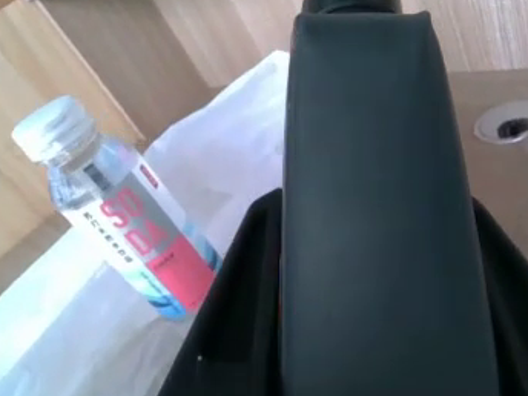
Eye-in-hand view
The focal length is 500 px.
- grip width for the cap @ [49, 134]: 39 millimetres
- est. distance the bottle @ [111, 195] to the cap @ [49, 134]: 45 millimetres
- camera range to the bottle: 284 millimetres
